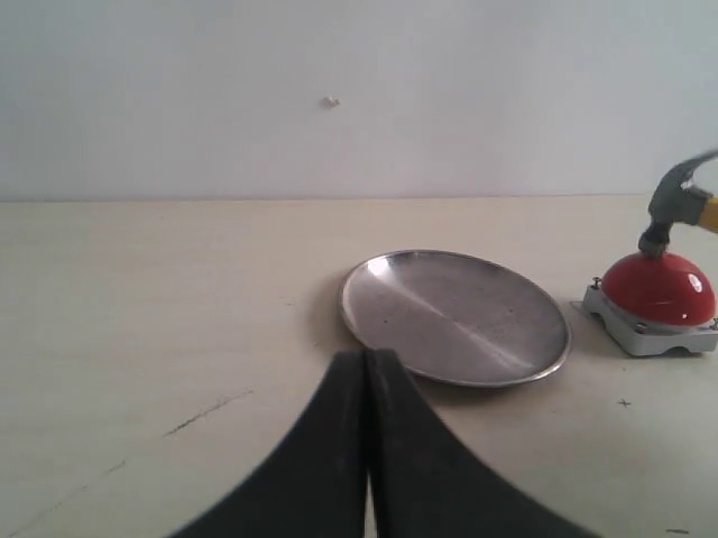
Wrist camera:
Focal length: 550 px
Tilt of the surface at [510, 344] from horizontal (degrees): 5
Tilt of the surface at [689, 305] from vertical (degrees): 26
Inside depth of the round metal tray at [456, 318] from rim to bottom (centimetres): 1.4
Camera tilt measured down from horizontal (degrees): 30
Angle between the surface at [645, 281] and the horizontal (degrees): 40
